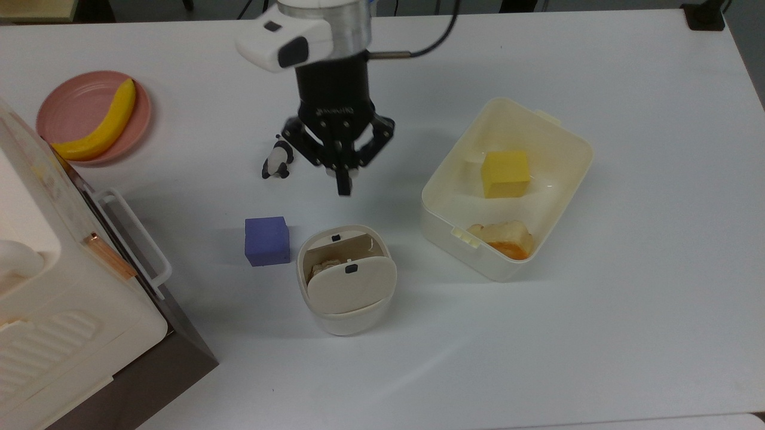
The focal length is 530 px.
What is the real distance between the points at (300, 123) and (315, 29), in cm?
13.4
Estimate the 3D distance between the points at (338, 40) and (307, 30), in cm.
3.2
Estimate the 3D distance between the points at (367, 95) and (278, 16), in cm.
11.8
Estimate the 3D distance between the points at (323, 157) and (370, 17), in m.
0.17
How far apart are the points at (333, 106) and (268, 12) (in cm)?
10.6
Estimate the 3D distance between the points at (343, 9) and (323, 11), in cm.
1.8
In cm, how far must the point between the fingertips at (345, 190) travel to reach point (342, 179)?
1.7
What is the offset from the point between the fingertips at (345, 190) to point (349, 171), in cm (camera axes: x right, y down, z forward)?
0.7, -2.2, -2.7
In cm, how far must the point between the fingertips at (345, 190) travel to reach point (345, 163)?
5.0
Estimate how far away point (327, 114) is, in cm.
57.0
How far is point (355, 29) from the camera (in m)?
0.49
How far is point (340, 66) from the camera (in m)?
0.51
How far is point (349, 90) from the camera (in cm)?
52.9
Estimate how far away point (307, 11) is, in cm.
47.1
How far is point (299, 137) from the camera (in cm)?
59.2
